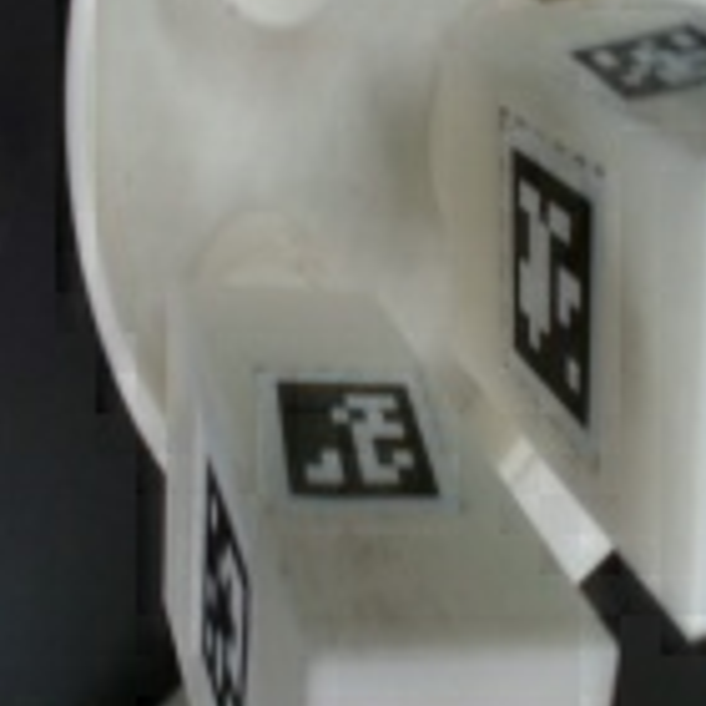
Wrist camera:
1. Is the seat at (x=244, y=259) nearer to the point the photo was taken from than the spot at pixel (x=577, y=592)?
nope
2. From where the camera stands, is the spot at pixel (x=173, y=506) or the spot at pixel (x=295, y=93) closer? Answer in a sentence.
It's the spot at pixel (x=173, y=506).
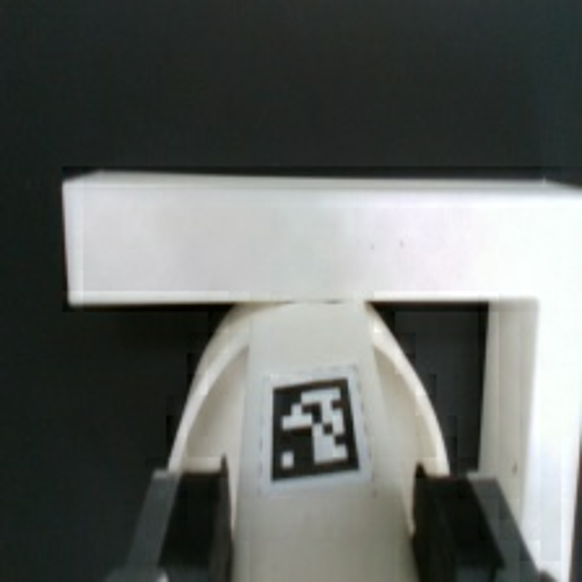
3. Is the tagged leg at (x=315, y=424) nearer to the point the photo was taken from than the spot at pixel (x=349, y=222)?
yep
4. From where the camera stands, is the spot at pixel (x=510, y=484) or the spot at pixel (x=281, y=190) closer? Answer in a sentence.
It's the spot at pixel (x=281, y=190).
